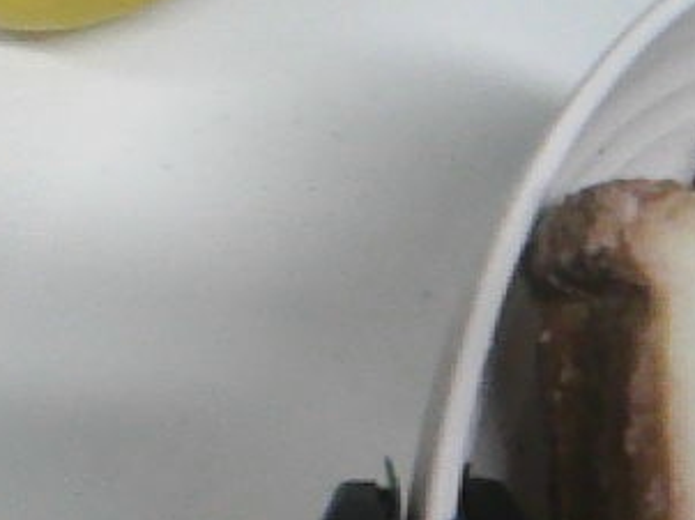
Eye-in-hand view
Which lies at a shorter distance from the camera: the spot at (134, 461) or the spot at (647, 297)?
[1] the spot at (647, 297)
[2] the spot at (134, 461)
1
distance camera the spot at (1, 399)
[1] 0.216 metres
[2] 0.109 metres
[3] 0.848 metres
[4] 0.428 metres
1
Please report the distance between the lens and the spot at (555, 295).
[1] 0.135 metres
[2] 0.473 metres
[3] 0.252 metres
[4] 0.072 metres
1
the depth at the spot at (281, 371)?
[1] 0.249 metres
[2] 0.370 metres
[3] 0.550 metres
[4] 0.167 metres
1
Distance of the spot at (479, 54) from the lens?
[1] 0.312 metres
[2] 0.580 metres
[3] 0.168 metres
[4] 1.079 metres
1
